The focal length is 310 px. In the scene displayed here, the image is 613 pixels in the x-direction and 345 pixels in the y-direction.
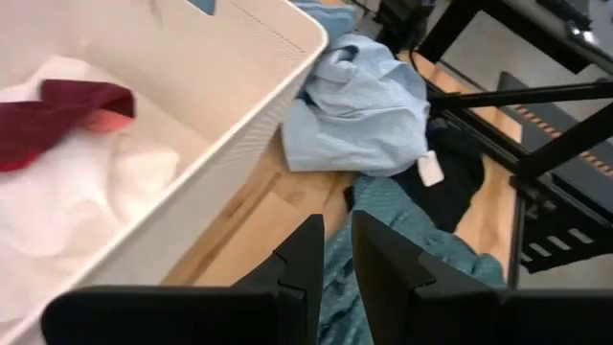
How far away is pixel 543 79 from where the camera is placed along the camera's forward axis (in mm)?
2891

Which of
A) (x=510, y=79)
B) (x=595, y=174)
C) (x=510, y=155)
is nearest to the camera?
(x=510, y=155)

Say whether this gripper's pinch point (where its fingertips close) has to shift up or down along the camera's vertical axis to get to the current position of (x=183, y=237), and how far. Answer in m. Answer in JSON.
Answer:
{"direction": "down", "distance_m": 0.031}

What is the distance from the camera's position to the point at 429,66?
719 mm

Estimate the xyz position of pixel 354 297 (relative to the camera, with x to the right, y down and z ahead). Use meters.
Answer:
(0.042, 0.113, 0.286)

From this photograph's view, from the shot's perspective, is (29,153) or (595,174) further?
(595,174)

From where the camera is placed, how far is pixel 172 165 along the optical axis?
1.037ft

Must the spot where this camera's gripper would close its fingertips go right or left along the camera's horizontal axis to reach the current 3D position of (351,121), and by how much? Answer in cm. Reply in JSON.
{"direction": "right", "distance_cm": 4.7}

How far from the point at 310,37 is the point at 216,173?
140mm

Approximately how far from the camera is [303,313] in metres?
0.060

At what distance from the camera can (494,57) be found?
2878 mm

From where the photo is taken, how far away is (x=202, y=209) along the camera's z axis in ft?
0.814

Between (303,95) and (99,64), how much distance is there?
264mm

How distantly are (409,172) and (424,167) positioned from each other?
2.6 cm

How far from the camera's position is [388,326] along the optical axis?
0.234ft

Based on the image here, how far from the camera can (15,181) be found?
0.263 metres

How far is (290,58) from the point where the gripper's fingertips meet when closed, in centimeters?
21.0

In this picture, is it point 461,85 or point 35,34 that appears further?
point 461,85

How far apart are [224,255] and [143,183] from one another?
0.394 feet

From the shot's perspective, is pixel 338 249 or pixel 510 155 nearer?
pixel 338 249

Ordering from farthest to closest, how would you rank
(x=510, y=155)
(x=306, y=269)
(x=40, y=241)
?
(x=510, y=155) → (x=40, y=241) → (x=306, y=269)

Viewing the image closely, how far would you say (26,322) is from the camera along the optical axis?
0.350 ft

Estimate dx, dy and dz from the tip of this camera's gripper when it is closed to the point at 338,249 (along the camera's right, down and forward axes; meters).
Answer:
(0.023, 0.064, 0.237)

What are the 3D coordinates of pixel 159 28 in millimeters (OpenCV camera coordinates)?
(-155, -152, 318)

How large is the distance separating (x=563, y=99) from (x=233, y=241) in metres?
0.552

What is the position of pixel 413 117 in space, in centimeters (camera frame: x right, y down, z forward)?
(14.1, -7.9, 42.0)

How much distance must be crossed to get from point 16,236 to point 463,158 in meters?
0.589
